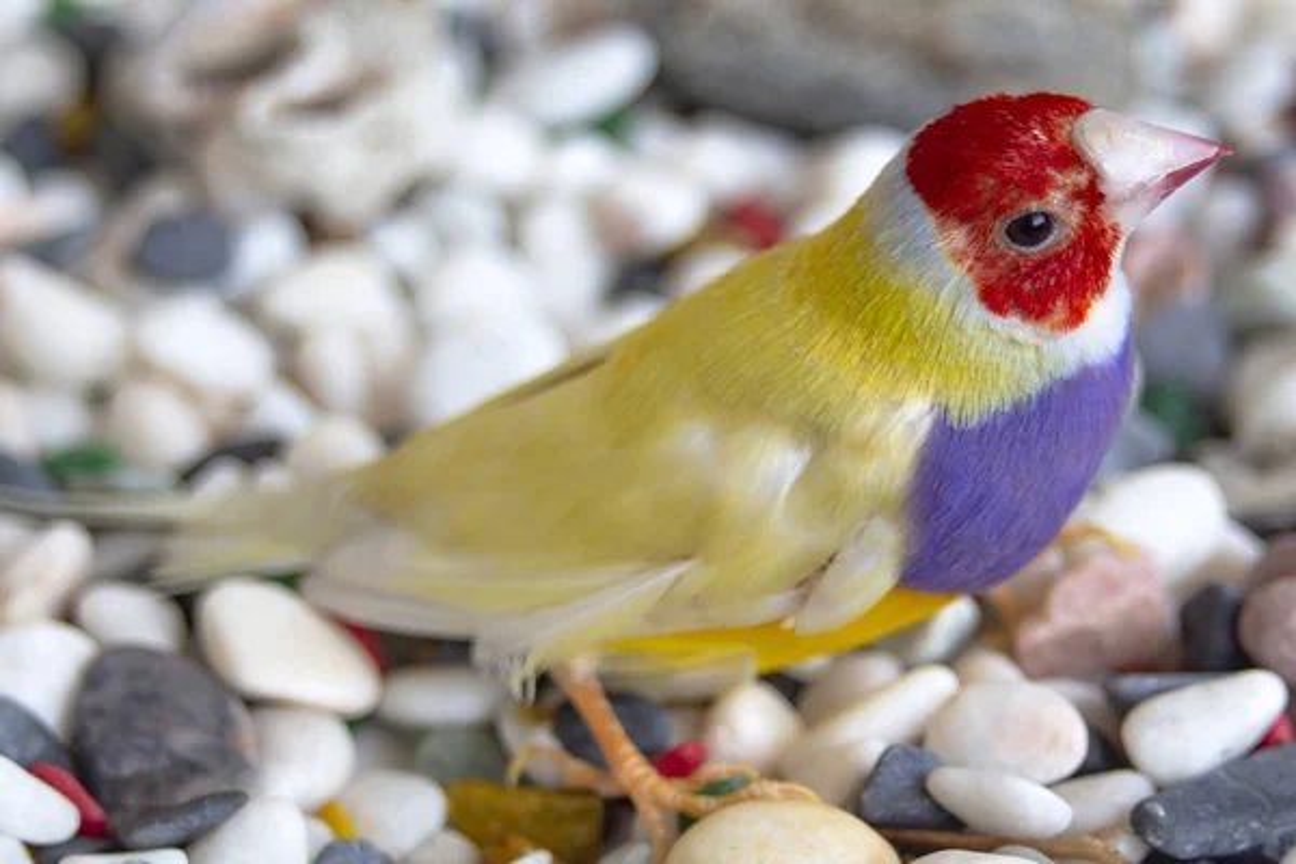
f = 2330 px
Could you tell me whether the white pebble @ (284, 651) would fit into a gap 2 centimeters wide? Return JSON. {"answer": true}
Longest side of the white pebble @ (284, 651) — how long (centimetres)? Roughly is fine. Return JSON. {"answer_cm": 2}
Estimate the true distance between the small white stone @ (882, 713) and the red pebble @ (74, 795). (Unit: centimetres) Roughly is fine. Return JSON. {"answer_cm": 7}
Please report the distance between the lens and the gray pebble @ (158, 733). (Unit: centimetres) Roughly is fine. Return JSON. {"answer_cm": 20}
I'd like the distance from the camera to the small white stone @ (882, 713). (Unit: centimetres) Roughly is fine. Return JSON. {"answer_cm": 20}
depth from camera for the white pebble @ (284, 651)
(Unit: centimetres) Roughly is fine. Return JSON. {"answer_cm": 22}
